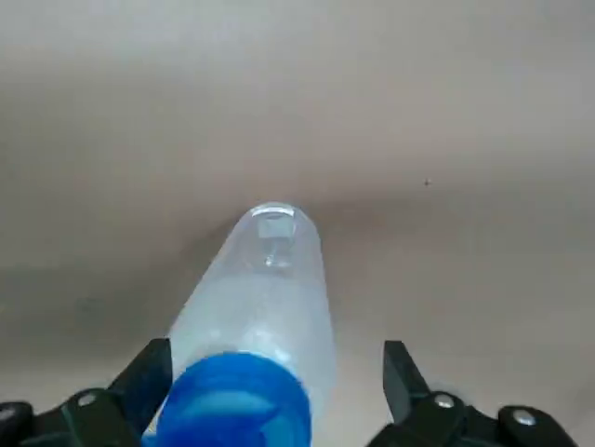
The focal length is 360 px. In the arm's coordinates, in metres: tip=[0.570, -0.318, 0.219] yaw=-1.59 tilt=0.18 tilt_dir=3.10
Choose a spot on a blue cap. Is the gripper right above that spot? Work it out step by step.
Blue cap: pixel (232, 401)
Where the gripper would land: (280, 343)
Offset right in the picture ≈ -0.015 m
Offset up in the picture ≈ -0.003 m
Picture right, in the arm's axes = (cos(yaw), sin(yaw)) = (cos(-1.59), sin(-1.59)) = (-0.019, -1.000)
Picture up, in the arm's axes = (-sin(yaw), cos(yaw)) = (1.000, -0.019)
Move = offset right · picture right + offset up · picture up = -0.015 · (-0.019, -1.000) + (-0.003) · (1.000, -0.019) = (-0.003, 0.015) m
Target = tip + move = (0.570, -0.318) + (-0.003, 0.015) = (0.567, -0.303) m
Length of the move = √((-0.003)² + 0.015²) = 0.015 m
Lined up (within 0.02 m)? 0.015 < 0.02, so yes
